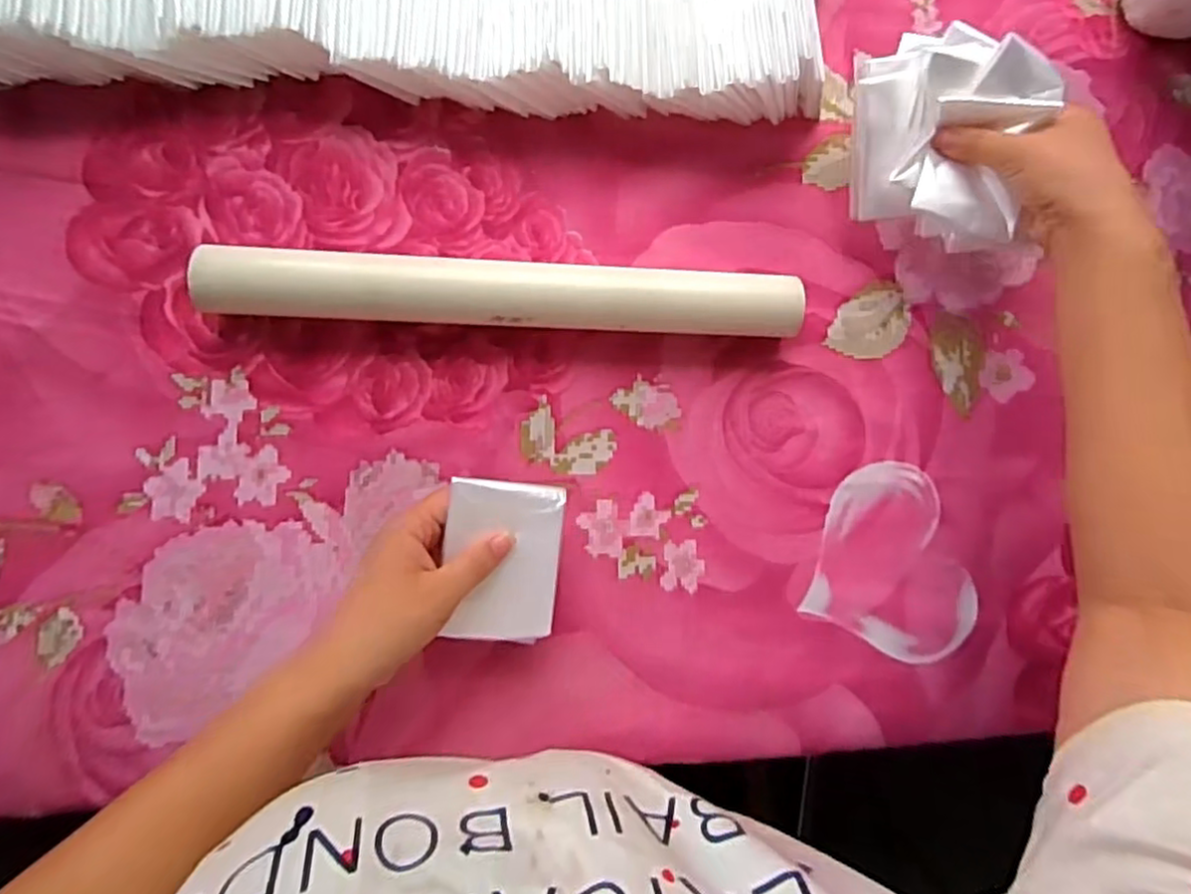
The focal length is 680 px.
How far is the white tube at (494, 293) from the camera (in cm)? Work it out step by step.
Endpoints: (187, 277), (804, 312)
Physical size ≈ 38.6 cm
Size in the image = √((804 − 187)² + (312 − 277)²) = 618 px
Depth = focal length × physical size / size in the image = 680 × 38.6 / 618 = 42.5 cm
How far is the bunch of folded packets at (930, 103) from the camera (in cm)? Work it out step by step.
Endpoints: (957, 22), (957, 252)
Physical size ≈ 14.0 cm
Size in the image = 252 − 22 = 230 px
Depth = focal length × physical size / size in the image = 680 × 14.0 / 230 = 41.4 cm
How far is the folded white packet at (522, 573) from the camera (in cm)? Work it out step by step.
Endpoints: (500, 481), (501, 642)
Physical size ≈ 9.0 cm
Size in the image = √((501 − 500)² + (642 − 481)²) = 161 px
Depth = focal length × physical size / size in the image = 680 × 9.0 / 161 = 38.0 cm
